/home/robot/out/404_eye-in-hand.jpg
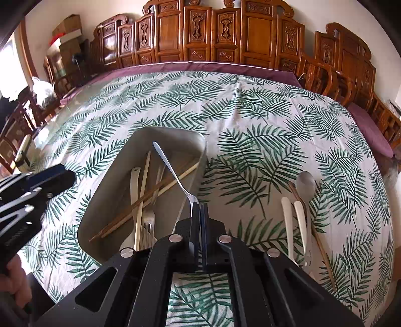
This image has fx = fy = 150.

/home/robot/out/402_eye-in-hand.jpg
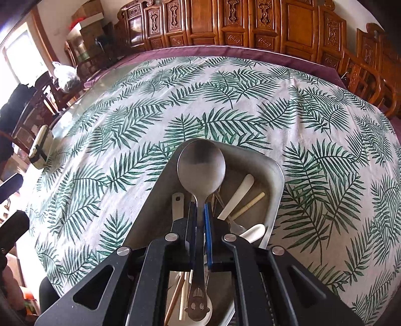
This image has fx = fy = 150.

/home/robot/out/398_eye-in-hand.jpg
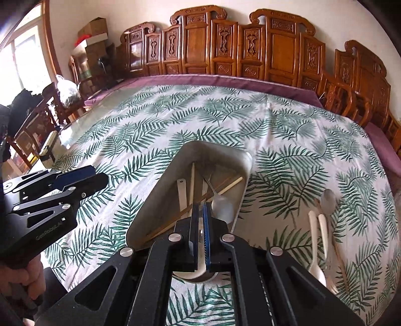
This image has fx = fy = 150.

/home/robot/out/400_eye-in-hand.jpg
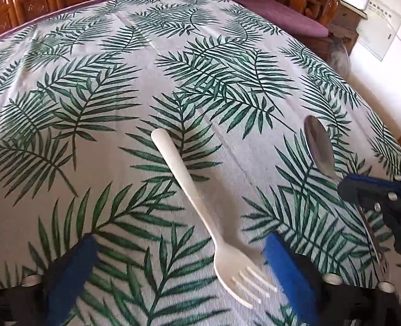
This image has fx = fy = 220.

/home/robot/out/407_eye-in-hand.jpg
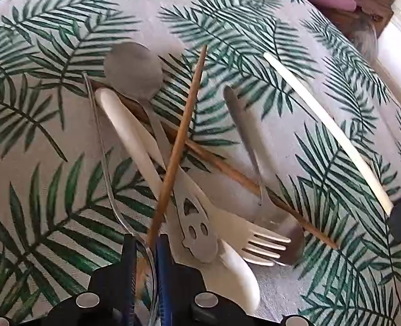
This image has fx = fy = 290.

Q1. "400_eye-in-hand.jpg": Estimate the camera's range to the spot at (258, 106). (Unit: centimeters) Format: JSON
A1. {"answer_cm": 22.3}

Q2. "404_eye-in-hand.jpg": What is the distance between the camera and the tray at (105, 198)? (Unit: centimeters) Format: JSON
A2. {"answer_cm": 18.8}

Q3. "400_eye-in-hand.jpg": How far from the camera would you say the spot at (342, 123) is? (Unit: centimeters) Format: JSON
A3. {"answer_cm": 23.8}

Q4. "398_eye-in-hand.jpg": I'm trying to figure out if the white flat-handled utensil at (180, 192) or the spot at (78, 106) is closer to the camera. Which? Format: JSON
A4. {"answer": "white flat-handled utensil at (180, 192)"}

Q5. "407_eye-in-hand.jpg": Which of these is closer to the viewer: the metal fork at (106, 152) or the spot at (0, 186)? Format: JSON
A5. {"answer": "spot at (0, 186)"}

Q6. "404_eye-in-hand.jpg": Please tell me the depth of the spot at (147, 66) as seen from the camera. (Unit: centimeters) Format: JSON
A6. {"answer_cm": 103.3}

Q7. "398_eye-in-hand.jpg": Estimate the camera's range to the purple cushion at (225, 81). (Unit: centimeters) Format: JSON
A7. {"answer_cm": 95.5}

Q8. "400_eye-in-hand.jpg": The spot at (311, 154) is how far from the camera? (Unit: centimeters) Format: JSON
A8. {"answer_cm": 15.0}

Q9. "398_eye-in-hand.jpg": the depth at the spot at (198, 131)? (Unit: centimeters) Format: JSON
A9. {"answer_cm": 38.4}

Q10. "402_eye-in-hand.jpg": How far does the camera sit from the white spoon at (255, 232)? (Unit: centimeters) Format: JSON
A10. {"answer_cm": 13.7}

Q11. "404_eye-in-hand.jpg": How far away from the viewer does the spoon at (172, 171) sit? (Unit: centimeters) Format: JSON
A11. {"answer_cm": 23.7}

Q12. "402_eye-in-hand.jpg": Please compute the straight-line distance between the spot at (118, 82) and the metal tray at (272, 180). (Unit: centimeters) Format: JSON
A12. {"answer_cm": 60.4}

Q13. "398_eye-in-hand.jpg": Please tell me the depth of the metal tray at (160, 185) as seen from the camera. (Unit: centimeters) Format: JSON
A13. {"answer_cm": 22.7}

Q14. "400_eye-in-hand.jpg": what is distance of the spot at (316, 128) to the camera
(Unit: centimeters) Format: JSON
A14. {"answer_cm": 16.1}

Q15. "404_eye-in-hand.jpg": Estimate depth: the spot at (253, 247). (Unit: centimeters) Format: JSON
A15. {"answer_cm": 17.4}

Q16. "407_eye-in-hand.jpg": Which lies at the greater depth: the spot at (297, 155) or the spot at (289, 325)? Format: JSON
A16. {"answer": "spot at (297, 155)"}

